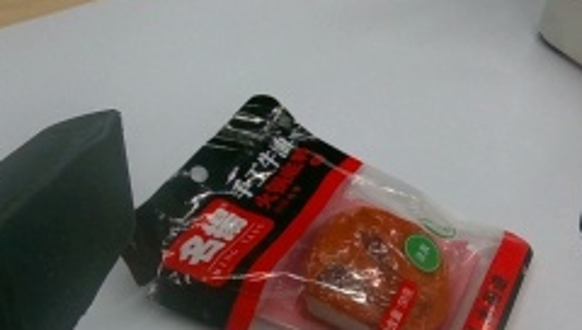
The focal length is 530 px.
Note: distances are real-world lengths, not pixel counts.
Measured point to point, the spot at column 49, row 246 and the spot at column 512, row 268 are 207 millimetres apart.
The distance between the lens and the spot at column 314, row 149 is 268 millimetres.
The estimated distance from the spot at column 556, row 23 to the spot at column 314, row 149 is 197 millimetres.
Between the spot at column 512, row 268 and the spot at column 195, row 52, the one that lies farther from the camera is the spot at column 195, row 52.
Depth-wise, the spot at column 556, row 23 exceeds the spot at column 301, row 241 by 117 millimetres.
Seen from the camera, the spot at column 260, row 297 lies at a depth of 202 millimetres.
